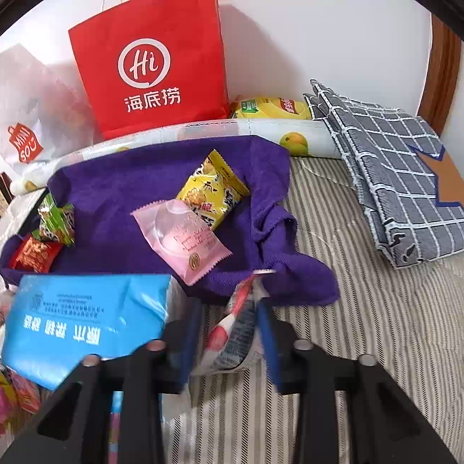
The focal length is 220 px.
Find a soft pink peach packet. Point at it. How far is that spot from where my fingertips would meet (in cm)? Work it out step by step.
Where the fingertips would meet: at (230, 309), depth ≈ 12.9 cm
Soft pink peach packet: at (173, 231), depth ≈ 15.0 cm
Ahead = object depth − fingertip depth = 15.0 − 12.9 = 2.1 cm
Right of the fingertips ≈ -4.0 cm
Down from the fingertips ≈ -4.9 cm
Total distance = √(ahead² + right² + down²) = √(2.1² + (-4.0)² + (-4.9)²) = 6.7 cm
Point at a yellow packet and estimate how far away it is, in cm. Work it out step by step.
Location: (213, 190)
Edge pixels: (193, 172), (234, 207)
Apparent size = √((234 − 193)² + (207 − 172)²) = 54 px
Physical size ≈ 4.9 cm
Distance from the camera = focal length × physical size / apparent size = 220 × 4.9 / 54 = 20.0 cm
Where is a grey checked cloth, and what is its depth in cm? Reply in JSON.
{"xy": [377, 140], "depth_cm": 23.8}
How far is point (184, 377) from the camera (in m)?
0.070
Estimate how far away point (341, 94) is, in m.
0.321
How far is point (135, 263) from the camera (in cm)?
19.6
